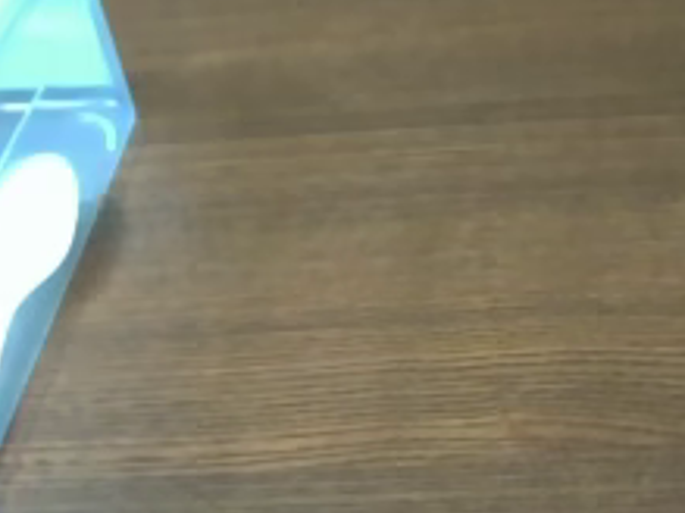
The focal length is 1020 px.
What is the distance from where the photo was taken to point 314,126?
0.415m

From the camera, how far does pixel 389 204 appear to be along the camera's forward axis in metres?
0.376

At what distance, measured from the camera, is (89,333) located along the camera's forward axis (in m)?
0.359

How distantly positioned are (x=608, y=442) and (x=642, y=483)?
0.052ft

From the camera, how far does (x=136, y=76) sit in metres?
0.461

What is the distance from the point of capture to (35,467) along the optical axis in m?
0.326

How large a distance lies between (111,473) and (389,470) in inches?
3.26

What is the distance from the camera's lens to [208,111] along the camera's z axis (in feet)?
1.423

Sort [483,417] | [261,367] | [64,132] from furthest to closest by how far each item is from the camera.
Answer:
[64,132] > [261,367] > [483,417]

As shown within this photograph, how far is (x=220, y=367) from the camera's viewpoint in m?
0.339

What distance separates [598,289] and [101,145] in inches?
8.14

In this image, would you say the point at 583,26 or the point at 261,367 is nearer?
the point at 261,367

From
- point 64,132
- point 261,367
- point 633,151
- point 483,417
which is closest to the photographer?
point 483,417

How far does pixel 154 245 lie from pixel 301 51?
123mm

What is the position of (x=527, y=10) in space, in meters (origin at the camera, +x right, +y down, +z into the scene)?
(0.084, -0.112, 0.448)

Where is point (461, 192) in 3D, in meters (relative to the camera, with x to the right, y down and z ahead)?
(0.045, -0.024, 0.375)

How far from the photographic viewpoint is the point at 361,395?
1.053 ft

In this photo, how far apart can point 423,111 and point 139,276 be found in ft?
0.420

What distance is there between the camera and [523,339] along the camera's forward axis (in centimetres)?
32.3

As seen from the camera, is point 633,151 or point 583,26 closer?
point 633,151

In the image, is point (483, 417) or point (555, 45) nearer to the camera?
point (483, 417)

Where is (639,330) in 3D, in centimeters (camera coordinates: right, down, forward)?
(9.5, 2.3, 31.7)
